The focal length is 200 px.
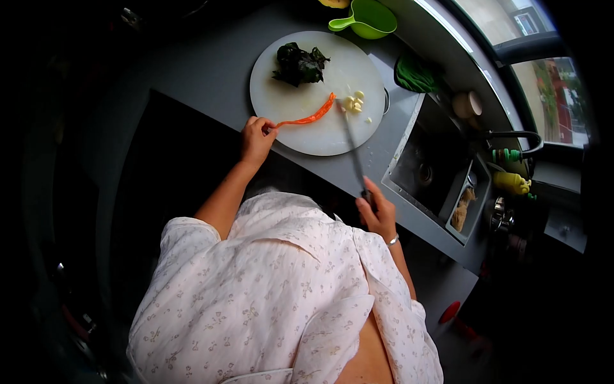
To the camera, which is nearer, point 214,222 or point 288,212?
point 214,222

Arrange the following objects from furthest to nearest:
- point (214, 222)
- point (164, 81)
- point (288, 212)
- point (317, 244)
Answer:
point (164, 81) → point (288, 212) → point (214, 222) → point (317, 244)

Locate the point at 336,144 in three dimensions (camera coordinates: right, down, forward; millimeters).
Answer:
(100, -115, 500)

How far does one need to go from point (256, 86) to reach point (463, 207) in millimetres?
984

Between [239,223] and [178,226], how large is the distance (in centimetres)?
13.5

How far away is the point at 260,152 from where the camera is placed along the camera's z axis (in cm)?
41.0

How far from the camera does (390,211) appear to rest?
36.3cm

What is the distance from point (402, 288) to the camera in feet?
0.737

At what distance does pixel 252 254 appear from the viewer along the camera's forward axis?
0.192 m

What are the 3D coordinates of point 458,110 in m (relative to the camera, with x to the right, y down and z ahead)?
(0.616, -0.301, 0.527)

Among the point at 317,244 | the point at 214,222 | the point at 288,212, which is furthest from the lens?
the point at 288,212

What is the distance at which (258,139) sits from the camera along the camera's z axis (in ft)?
1.340

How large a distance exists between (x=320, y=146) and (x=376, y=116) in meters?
0.191

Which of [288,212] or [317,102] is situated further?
[317,102]

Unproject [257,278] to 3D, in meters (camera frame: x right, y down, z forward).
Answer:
(-0.038, 0.082, 0.166)

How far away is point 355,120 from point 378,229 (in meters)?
0.292

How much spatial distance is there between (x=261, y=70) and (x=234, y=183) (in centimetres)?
31.1

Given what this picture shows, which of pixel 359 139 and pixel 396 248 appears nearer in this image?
pixel 396 248

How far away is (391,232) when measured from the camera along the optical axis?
37.2 cm

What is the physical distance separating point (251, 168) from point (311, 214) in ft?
0.505

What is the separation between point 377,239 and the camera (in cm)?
32.4

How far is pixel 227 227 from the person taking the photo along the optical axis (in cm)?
36.6

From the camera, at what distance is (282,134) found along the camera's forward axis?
1.558ft
